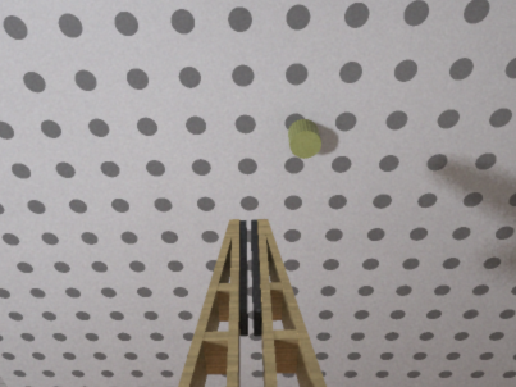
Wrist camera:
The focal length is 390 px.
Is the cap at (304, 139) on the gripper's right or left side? The side of the gripper that the cap at (304, 139) is on is the right.
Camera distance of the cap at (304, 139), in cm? The cap at (304, 139) appears at a camera distance of 20.1 centimetres.
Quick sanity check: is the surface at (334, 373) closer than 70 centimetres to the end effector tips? Yep.
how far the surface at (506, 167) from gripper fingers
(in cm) Right now, the surface at (506, 167) is 19.1 centimetres from the gripper tips.
